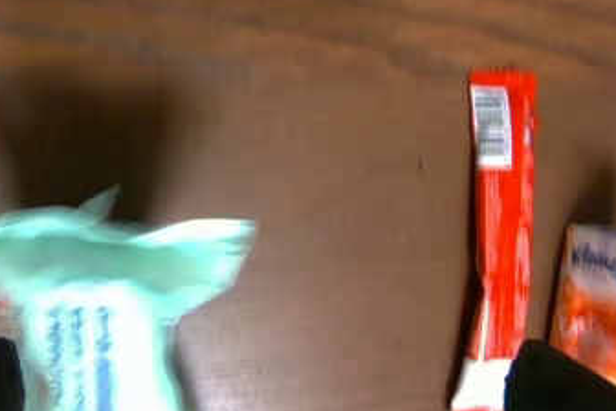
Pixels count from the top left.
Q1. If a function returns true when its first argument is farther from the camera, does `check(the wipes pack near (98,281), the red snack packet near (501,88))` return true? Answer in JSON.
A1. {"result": "no"}

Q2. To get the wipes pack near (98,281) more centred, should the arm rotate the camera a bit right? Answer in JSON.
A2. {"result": "no"}

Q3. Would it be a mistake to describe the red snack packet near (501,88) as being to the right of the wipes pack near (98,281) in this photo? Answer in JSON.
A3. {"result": "no"}

